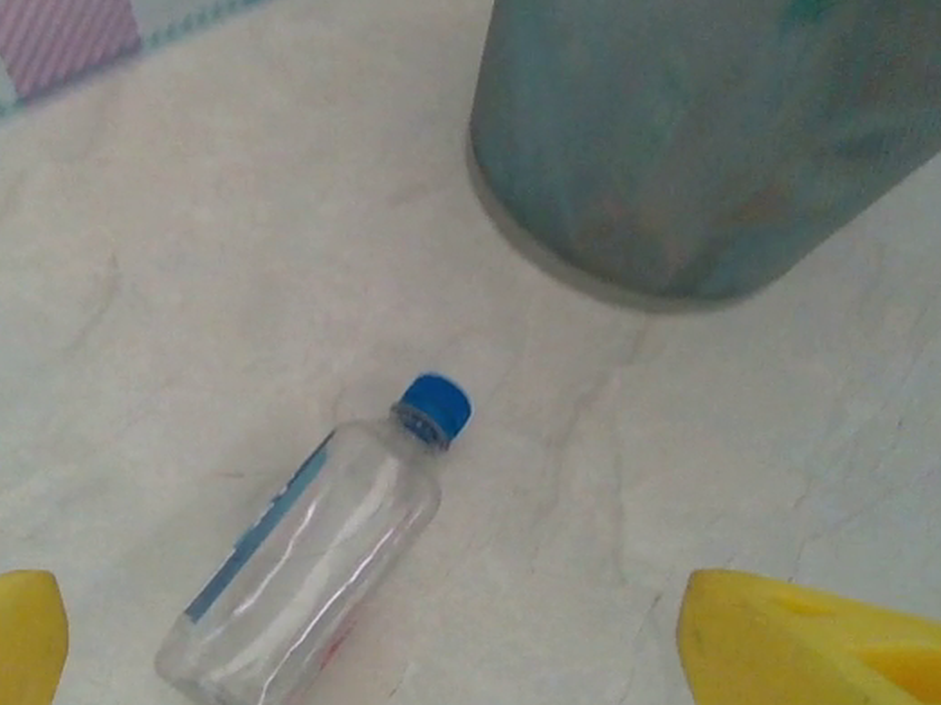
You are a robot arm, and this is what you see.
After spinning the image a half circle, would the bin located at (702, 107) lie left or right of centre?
left
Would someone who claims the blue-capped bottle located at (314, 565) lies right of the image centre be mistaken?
yes
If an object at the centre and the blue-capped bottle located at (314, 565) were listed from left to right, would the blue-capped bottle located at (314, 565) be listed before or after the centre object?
before
